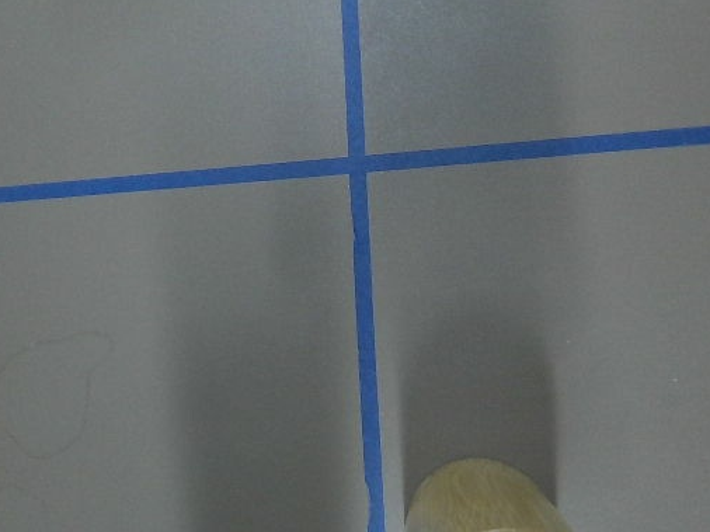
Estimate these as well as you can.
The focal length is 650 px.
i need the depth for the point at x=411, y=0
No need to be exact.
Answer: 39cm
depth from camera for the point at x=246, y=287
No need to be exact.
Answer: 38cm
i need the depth for the point at x=344, y=338
No need to be exact.
Answer: 37cm
How far does the point at x=605, y=459 lie from the point of view of this shot? No need to be exact.
Answer: 35cm
the depth at the point at x=383, y=381? No need to be exact.
Answer: 37cm
Checking: how far is the point at x=66, y=218 from my camera right now? No need to be exact.
Answer: 40cm
What is the distance between the camera and the point at x=441, y=449? No need to be exact.
Answer: 36cm
How far apart are the point at x=441, y=449 and the point at x=411, y=0 in real space, point to point? No need to be exact.
Answer: 26cm
